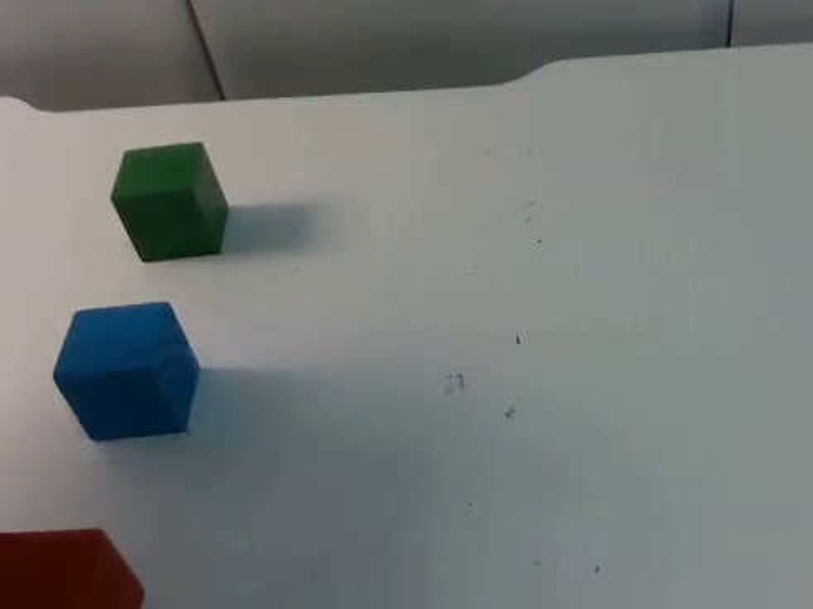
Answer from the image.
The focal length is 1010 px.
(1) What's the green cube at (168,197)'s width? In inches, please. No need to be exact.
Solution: 3 in
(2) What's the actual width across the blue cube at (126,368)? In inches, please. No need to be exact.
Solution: 3 in
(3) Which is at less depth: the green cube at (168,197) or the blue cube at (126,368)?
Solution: The blue cube
